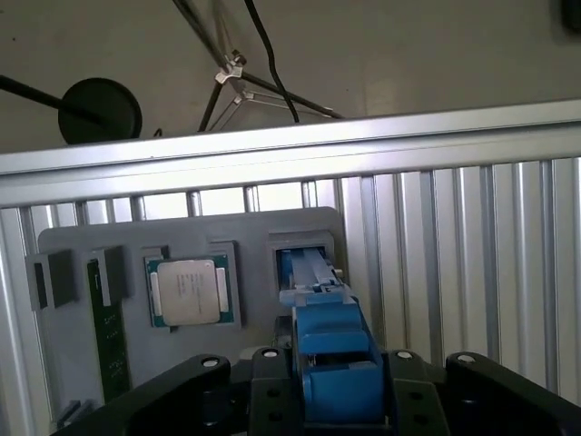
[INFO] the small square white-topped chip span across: 37 millimetres
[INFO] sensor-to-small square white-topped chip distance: 228 millimetres
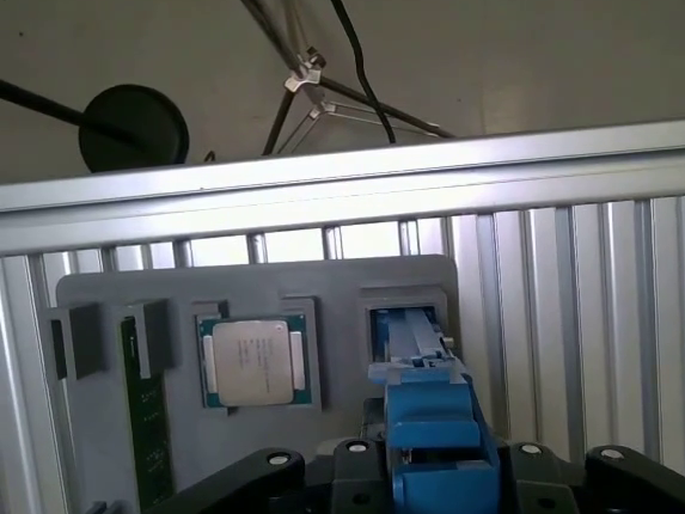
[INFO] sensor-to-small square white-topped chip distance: 228 millimetres
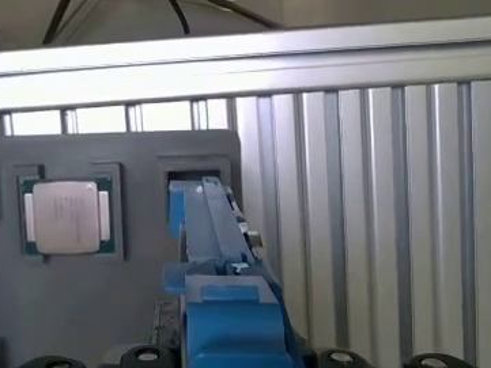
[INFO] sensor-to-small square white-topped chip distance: 308 millimetres
